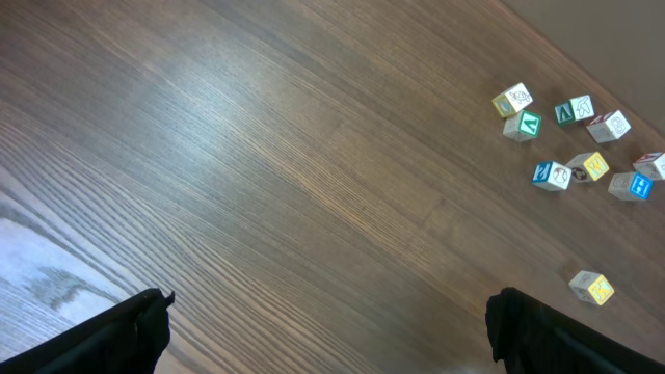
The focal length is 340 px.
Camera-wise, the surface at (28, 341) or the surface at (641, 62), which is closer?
Comparing the surface at (28, 341) and the surface at (641, 62), the smaller distance from the camera belongs to the surface at (28, 341).
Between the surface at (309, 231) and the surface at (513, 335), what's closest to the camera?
Of the surface at (309, 231) and the surface at (513, 335), the lower depth value goes to the surface at (513, 335).
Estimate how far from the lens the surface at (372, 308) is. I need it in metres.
The camera sees the surface at (372, 308) at a depth of 0.423 m.
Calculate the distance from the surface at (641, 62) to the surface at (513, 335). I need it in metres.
Straight-line distance, the surface at (641, 62) to the surface at (513, 335): 0.611 m.
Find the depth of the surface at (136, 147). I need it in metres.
From where the picture was taken, the surface at (136, 147) is about 0.396 m away.
